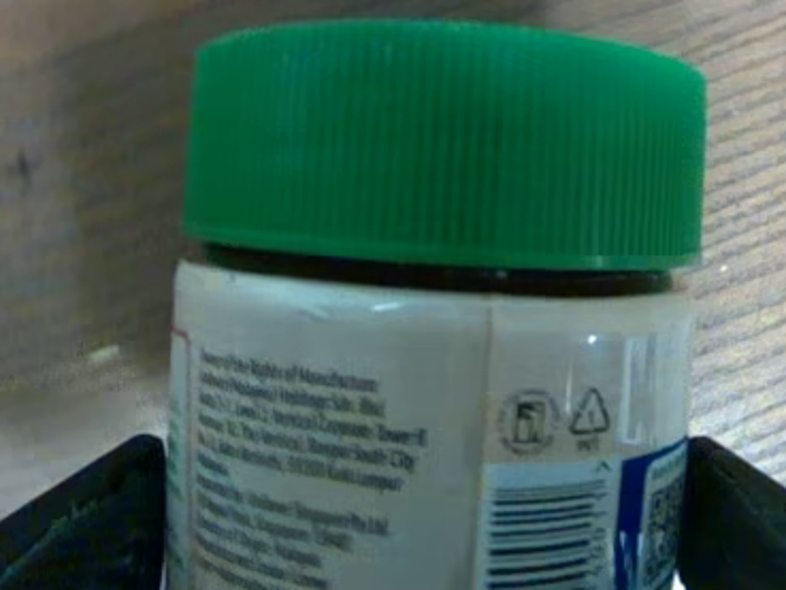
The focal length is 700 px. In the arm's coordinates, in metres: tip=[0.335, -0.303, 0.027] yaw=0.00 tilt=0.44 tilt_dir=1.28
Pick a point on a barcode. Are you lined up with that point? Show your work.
Barcode: at (548, 520)
Going straight down, the gripper lands at: (407, 475)
Offset right in the image ≈ 0.010 m
Offset up in the image ≈ 0.006 m, ignoring height (the point only appears below the landing spot because of the viewpoint)
Image right, in the arm's axes = (cos(yaw), sin(yaw)) = (cos(0.00), sin(0.00)) = (1.000, 0.000)
Image up, in the arm's axes = (-sin(yaw), cos(yaw)) = (0.000, 1.000)
Move = offset right * image right + offset up * image up = 0.010 * (1.000, 0.000) + 0.006 * (0.000, 1.000) = (0.010, 0.006) m
New position = tip + move = (0.335, -0.303) + (0.010, 0.006) = (0.345, -0.297) m
Distance to move = sqrt(0.010^2 + 0.006^2) = 0.012 m
Lined up (within 0.02 m)? 0.012 < 0.02, so yes
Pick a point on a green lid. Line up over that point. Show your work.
Green lid: at (435, 143)
Going straight down, the gripper lands at: (407, 475)
Offset right in the image ≈ -0.001 m
Offset up in the image ≈ 0.042 m
Image right, in the arm's axes = (cos(yaw), sin(yaw)) = (cos(0.00), sin(0.00)) = (1.000, 0.000)
Image up, in the arm's axes = (-sin(yaw), cos(yaw)) = (0.000, 1.000)
Move = offset right * image right + offset up * image up = -0.001 * (1.000, 0.000) + 0.042 * (0.000, 1.000) = (-0.001, 0.042) m
New position = tip + move = (0.335, -0.303) + (-0.001, 0.042) = (0.334, -0.261) m
Distance to move = sqrt((-0.001)^2 + 0.042^2) = 0.042 m
Lined up to begin with (within 0.02 m)? 0.042 >= 0.02, so no
